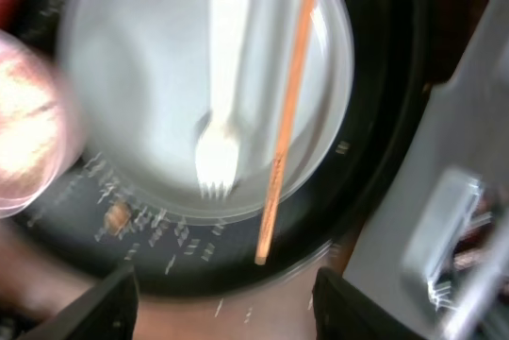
**Question:** Which way should you move, and how far in each direction, so you point directly at the fork at (x=222, y=123)? (in cm)
**Answer:** right by 0.1 cm, up by 1.2 cm

**Question:** In gripper-forward terms, how far away is the fork at (x=222, y=123) from the tips? (in cm)
**Answer:** around 13.3 cm

